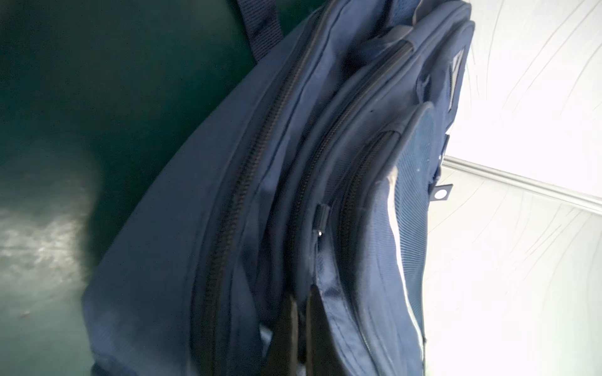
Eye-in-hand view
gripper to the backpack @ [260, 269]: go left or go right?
Left.
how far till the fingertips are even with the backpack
Something like 0.7 centimetres.
